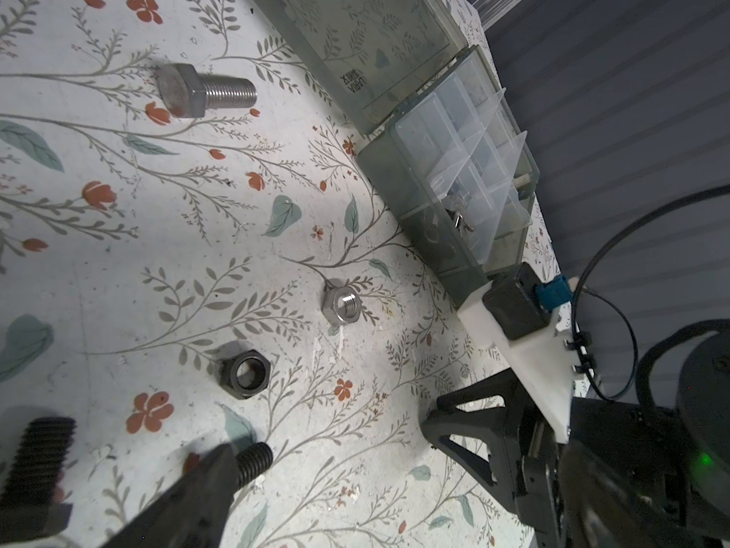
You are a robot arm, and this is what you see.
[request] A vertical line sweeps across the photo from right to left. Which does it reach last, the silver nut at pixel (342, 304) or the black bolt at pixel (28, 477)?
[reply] the black bolt
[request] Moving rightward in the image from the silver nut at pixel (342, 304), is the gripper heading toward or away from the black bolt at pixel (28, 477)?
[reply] away from
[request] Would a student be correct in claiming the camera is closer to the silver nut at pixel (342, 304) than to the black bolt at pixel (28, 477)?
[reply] no
